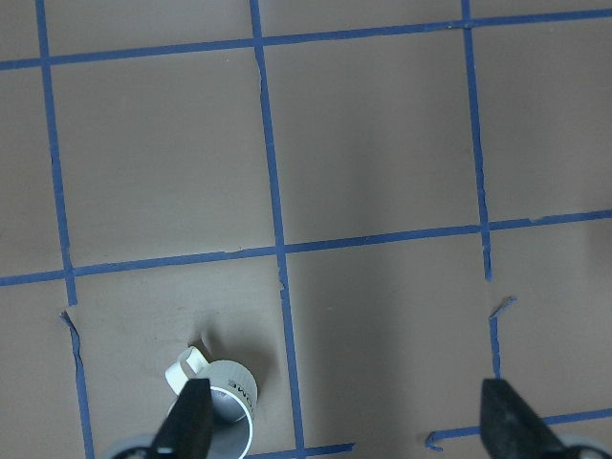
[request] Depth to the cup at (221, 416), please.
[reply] About 493 mm.
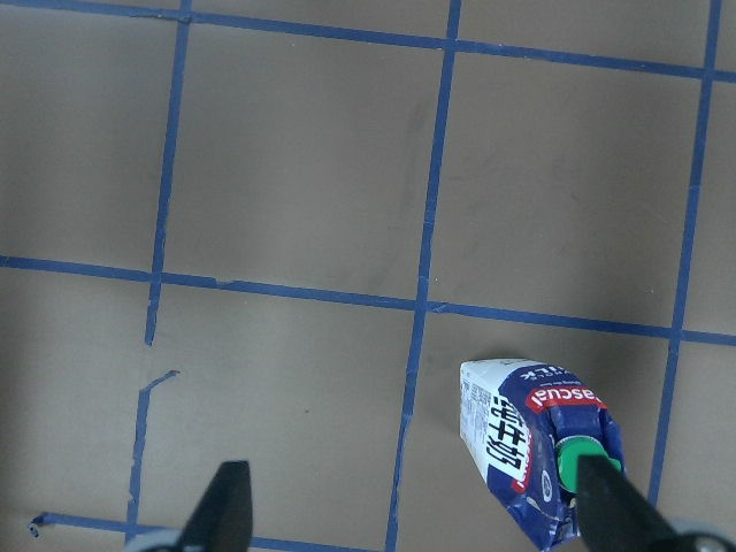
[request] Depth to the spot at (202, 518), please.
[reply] About 115 mm.
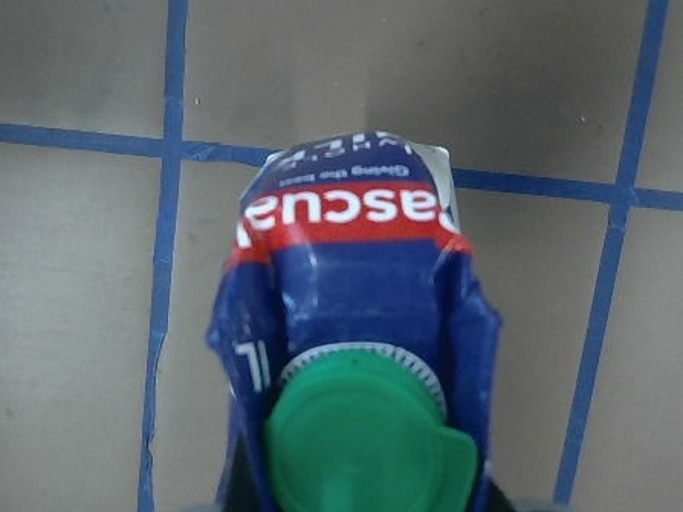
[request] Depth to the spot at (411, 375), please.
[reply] About 124 mm.
